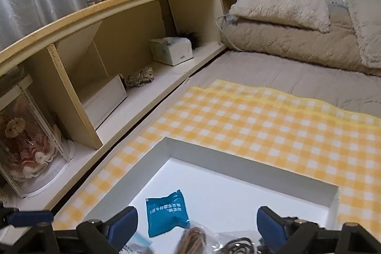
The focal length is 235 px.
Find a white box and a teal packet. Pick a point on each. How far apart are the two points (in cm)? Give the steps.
White box: pixel (106, 97), depth: about 57.2 cm
Teal packet: pixel (166, 212), depth: about 33.9 cm
Gap across the image: about 30.5 cm
Depth gap = 57.2 - 33.9 = 23.3 cm
Straight-line distance = sqrt(gap across the image^2 + depth gap^2) = sqrt(30.5^2 + 23.3^2) = 38.4 cm
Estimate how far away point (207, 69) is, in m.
0.754
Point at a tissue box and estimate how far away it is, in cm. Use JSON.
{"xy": [171, 50], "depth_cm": 73.0}
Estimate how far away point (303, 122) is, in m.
0.483
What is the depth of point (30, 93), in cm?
36.7
